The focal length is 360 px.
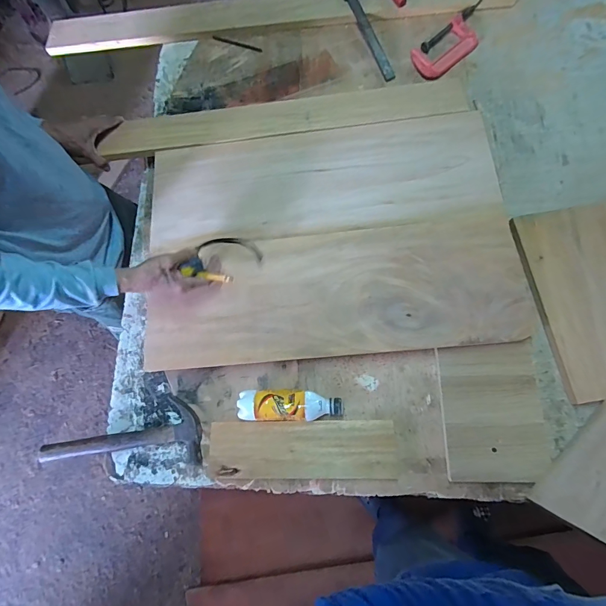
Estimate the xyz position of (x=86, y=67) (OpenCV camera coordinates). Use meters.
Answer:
(-1.209, -1.313, 2.026)

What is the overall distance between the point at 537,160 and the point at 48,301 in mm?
989

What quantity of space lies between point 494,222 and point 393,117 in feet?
1.085

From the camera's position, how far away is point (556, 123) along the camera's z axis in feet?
2.673

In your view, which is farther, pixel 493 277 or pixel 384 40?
pixel 384 40

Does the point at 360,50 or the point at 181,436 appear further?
the point at 360,50

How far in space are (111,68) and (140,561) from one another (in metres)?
2.453

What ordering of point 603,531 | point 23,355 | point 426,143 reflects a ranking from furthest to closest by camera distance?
1. point 23,355
2. point 426,143
3. point 603,531

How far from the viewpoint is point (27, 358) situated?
1728mm

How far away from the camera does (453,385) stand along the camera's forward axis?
2.203 feet

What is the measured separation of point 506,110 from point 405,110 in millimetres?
243

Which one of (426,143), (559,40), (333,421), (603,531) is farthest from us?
(559,40)

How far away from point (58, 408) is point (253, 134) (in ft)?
5.017

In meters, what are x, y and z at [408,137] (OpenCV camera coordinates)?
(0.234, -0.367, 0.804)

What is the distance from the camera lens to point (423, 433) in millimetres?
669

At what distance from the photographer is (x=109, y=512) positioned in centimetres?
150.0

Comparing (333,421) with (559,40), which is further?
(559,40)

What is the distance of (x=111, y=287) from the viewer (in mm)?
611

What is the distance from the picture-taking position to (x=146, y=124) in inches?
34.46

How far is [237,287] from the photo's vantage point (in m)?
0.715

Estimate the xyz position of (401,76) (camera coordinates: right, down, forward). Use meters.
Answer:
(0.240, -0.552, 0.886)

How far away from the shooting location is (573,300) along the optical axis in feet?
2.242

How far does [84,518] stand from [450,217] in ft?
5.918
